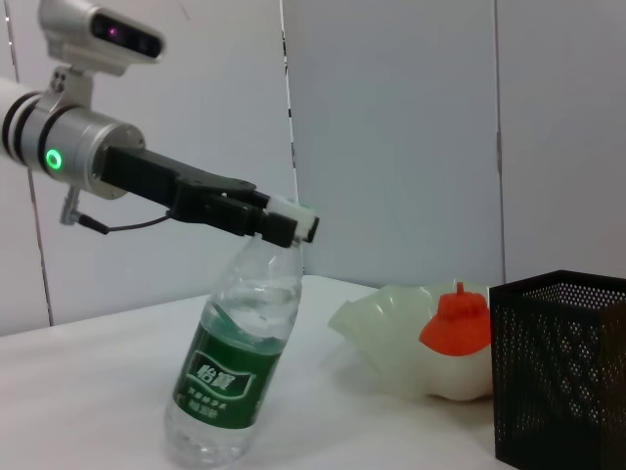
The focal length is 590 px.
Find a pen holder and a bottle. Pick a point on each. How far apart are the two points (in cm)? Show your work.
Pen holder: pixel (558, 322), depth ≈ 32.3 cm
Bottle: pixel (250, 308), depth ≈ 37.2 cm
Offset across the image ≈ 17.2 cm
Depth offset = 37.2 - 32.3 = 4.9 cm
Distance = sqrt(offset across the image^2 + depth offset^2) = sqrt(17.2^2 + 4.9^2) = 17.9 cm
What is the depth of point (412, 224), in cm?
82.5
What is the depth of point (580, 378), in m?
0.317
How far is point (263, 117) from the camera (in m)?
0.970
